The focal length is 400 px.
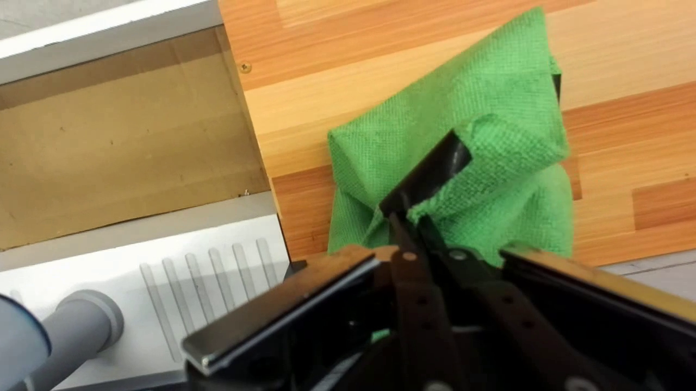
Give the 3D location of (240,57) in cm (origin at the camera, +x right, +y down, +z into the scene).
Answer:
(-7.0, -9.0, 26.0)

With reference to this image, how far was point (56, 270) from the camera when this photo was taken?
303 mm

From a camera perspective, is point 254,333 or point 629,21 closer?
point 254,333

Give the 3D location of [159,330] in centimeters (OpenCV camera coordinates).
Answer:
(-14.7, 10.6, 31.1)

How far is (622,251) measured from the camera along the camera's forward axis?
271 millimetres

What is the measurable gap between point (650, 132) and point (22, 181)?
0.532 metres

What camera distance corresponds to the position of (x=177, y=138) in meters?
0.373

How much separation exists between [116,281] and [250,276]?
104 millimetres

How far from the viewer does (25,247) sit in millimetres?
402

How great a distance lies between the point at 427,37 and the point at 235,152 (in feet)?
0.689

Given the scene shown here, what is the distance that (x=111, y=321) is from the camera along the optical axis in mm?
303

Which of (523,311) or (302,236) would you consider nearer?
(523,311)

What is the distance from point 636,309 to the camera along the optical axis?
9.5 cm

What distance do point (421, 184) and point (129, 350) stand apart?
11.30 inches

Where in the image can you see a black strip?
[429, 171]

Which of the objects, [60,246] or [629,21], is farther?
[60,246]

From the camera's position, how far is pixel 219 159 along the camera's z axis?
0.379 metres

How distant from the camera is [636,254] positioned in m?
0.271

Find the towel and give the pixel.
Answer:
(489, 98)
